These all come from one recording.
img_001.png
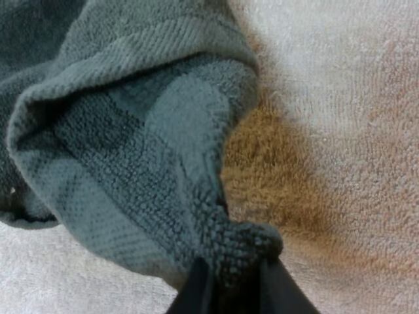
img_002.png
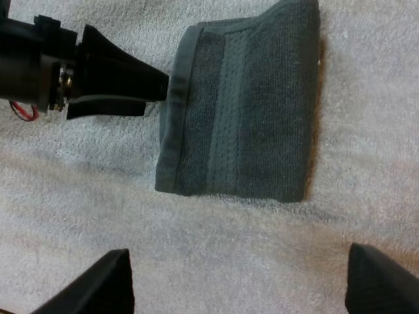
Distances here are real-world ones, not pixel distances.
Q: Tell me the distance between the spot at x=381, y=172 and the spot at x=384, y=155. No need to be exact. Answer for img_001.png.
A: roughly 10 mm
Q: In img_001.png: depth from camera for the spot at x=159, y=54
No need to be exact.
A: Looks like 187 mm.
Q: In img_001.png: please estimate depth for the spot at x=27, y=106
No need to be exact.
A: Maybe 183 mm.
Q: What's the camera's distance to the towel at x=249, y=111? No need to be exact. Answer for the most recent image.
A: I'd estimate 335 mm.
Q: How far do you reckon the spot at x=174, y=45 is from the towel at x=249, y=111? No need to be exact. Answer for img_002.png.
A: Approximately 122 mm.
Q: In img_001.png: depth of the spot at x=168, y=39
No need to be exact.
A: 189 mm, roughly.
